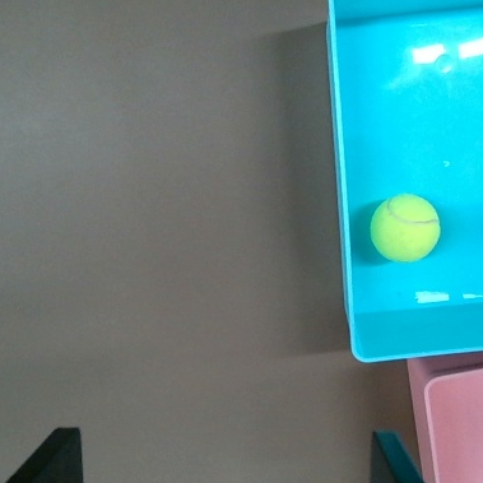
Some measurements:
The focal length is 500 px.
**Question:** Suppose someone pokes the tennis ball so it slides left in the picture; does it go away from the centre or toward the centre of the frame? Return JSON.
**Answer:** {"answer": "toward the centre"}

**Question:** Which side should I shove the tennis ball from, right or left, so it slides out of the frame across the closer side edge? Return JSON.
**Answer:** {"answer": "left"}

